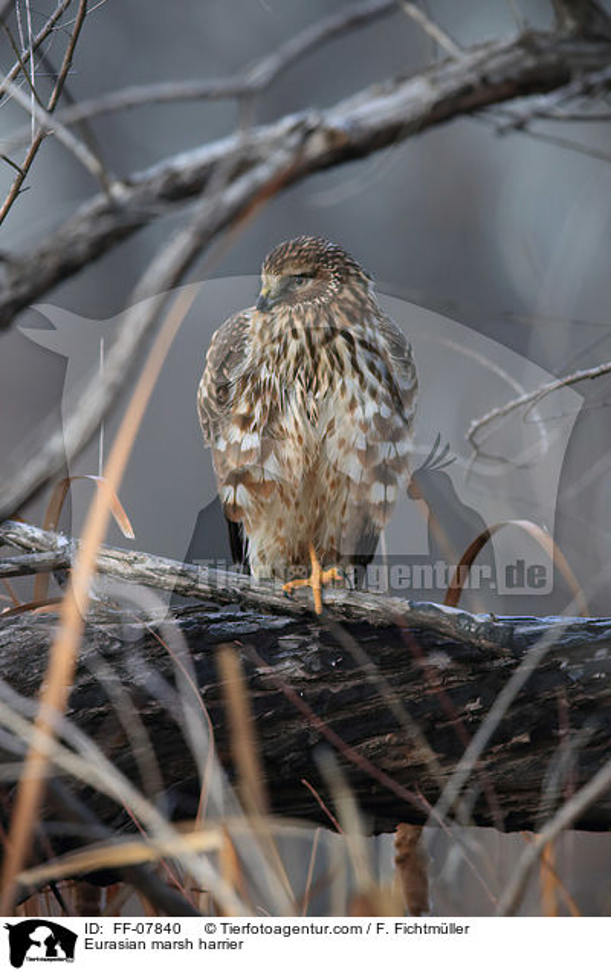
the bird of prey physical width ... 21.5 cm
depth of the bird of prey ... 114.2 cm
